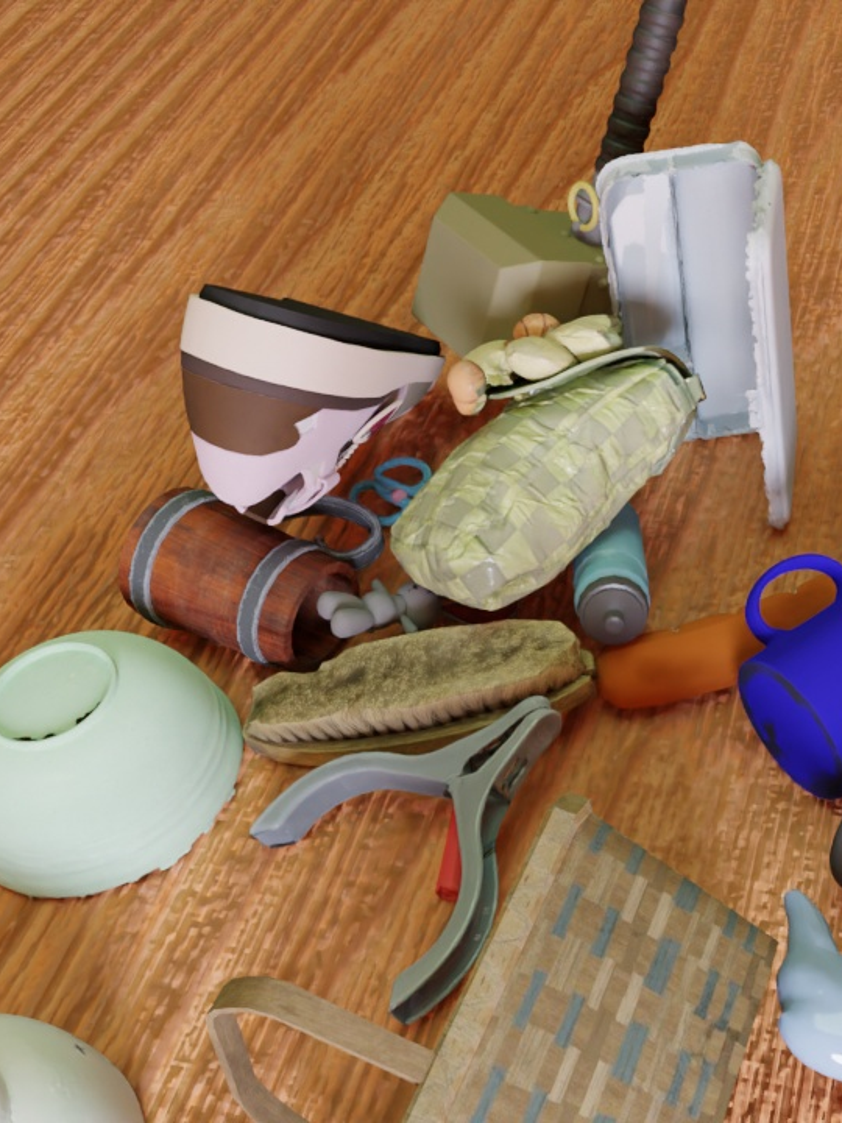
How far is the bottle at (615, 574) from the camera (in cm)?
77.5
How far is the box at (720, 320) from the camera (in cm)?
80.3
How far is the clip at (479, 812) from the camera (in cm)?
69.8
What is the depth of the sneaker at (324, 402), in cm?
83.5
